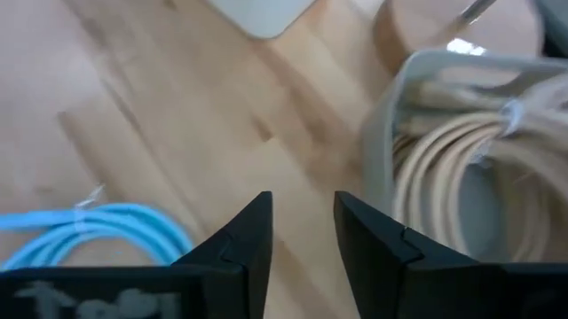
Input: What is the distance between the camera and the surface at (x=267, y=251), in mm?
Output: approximately 85mm
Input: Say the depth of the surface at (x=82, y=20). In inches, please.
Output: approximately 9.6in
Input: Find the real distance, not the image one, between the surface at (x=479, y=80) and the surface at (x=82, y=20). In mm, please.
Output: approximately 314mm
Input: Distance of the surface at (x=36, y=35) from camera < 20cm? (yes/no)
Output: no
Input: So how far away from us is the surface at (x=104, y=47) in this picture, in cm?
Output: approximately 24.0cm
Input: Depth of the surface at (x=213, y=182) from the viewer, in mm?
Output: approximately 226mm
